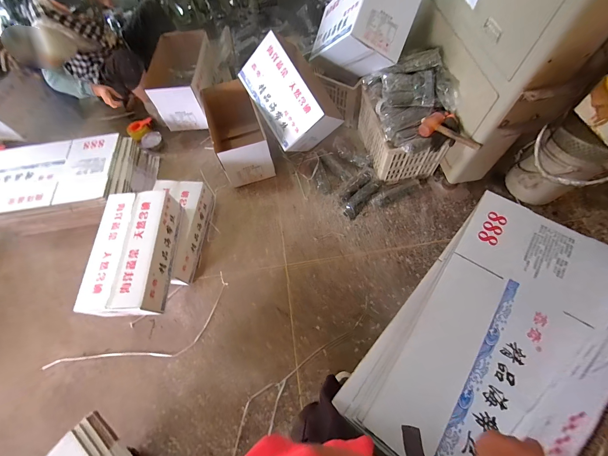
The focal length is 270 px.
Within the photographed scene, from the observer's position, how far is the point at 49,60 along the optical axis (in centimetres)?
154.4

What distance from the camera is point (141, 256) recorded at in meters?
1.14

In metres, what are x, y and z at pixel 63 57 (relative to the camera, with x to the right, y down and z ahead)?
(-1.417, -1.006, 1.584)

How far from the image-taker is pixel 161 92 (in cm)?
163.5

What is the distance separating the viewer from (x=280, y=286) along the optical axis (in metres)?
1.41

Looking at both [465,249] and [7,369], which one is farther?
[7,369]

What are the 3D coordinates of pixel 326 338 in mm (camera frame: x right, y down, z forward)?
(107, 535, 1294)

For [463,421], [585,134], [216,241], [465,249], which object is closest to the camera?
[463,421]

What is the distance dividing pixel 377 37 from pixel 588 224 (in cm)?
164.3

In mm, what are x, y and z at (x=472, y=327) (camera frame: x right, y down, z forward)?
(448, 266, 718)

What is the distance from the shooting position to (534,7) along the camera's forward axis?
34.61 inches

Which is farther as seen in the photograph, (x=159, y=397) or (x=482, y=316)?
(x=159, y=397)

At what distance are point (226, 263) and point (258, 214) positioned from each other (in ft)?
1.11

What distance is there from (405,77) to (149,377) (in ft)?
6.46

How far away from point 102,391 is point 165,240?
79.2cm

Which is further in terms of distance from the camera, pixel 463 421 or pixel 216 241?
pixel 216 241

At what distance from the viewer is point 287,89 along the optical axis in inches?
58.21

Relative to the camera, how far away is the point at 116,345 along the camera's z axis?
53.24 inches

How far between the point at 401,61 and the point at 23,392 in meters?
2.50

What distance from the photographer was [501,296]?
0.75 meters

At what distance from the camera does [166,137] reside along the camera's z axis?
1.95 metres

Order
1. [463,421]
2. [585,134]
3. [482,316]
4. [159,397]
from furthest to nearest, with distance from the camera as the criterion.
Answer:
[159,397] → [585,134] → [482,316] → [463,421]

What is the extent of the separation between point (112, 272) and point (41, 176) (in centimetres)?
88.6
